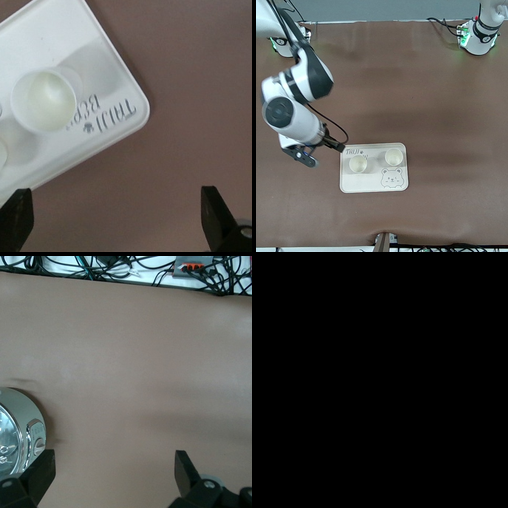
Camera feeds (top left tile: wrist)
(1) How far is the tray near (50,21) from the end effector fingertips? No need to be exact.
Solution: Distance is 29 cm.
